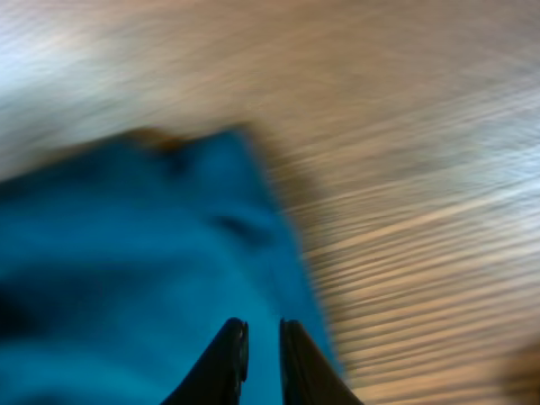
[INFO] fingers to the blue cloth at pixel (84,266) forward along the approach axis: 8.1 centimetres.
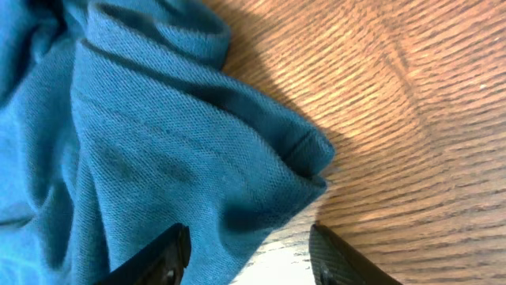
[INFO] fingers to the blue cloth at pixel (148,146) forward along the approach axis: 1.6 centimetres.
